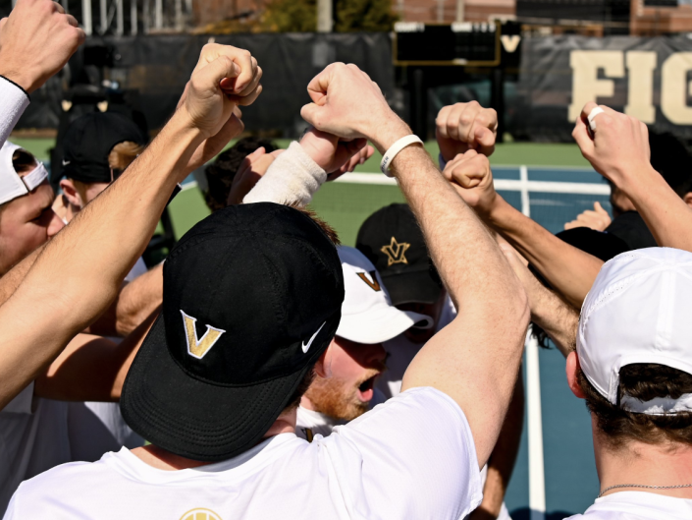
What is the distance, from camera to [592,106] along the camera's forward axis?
2.28m

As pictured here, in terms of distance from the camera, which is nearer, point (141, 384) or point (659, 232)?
point (141, 384)

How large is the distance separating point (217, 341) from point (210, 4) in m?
65.0

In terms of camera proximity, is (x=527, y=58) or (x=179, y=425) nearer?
(x=179, y=425)

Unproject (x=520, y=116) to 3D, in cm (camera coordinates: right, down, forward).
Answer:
(423, -347, 1969)

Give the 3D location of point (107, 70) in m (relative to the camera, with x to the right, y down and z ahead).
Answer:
(-5.41, -4.32, 19.06)

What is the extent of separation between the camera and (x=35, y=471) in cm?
279

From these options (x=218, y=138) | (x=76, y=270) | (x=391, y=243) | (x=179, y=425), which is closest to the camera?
(x=179, y=425)

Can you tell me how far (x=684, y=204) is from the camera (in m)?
2.23

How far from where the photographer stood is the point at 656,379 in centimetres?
164

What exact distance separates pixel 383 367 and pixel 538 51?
1774 cm

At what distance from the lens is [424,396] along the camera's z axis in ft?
5.46

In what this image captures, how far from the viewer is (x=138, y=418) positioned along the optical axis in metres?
1.57

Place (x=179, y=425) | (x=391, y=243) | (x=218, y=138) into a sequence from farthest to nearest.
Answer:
(x=391, y=243) > (x=218, y=138) > (x=179, y=425)

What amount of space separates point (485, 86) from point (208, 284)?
18491 mm

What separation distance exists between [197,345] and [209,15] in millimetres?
65447

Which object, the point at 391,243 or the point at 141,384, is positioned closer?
the point at 141,384

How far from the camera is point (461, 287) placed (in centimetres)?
183

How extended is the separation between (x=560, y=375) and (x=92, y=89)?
20.6 ft

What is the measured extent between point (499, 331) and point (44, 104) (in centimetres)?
2157

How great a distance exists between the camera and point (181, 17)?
6027 centimetres

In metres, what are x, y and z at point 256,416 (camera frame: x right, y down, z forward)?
(-0.16, 0.29, 1.54)

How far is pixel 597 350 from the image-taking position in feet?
5.50
